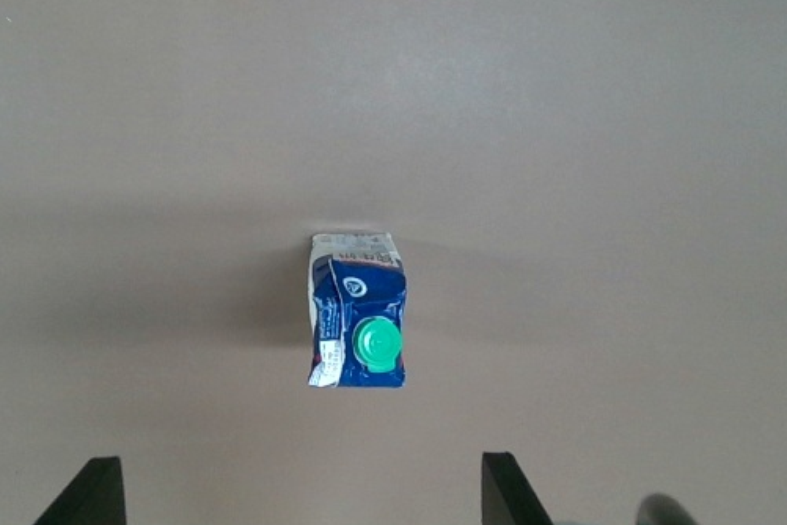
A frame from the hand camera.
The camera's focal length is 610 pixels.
How big is the sideways gap from the hand to the milk at pixel column 357, row 310, and which way? Answer in cm.
right by 2.3
How much distance separates the camera from the milk at pixel column 357, row 310? Answer in cm.
40.5
